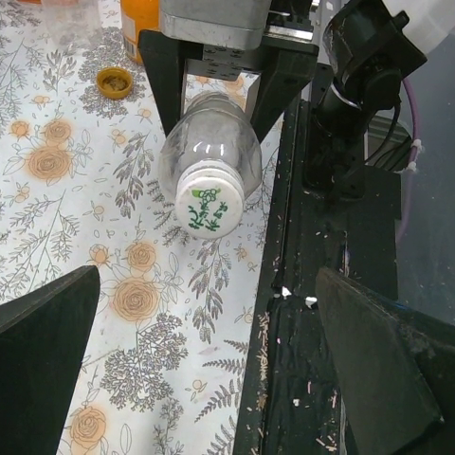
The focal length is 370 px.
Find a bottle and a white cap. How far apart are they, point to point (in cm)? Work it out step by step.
Bottle: pixel (209, 165), depth ~ 16.8 cm
White cap: pixel (209, 201), depth ~ 15.7 cm
Gap across the image ~ 1.7 cm
Depth gap = 16.8 - 15.7 = 1.1 cm
Straight-line distance = sqrt(gap across the image**2 + depth gap**2) = sqrt(1.7**2 + 1.1**2) = 2.0 cm
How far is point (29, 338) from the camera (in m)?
0.09
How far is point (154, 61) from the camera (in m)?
0.20
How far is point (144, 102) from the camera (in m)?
0.43
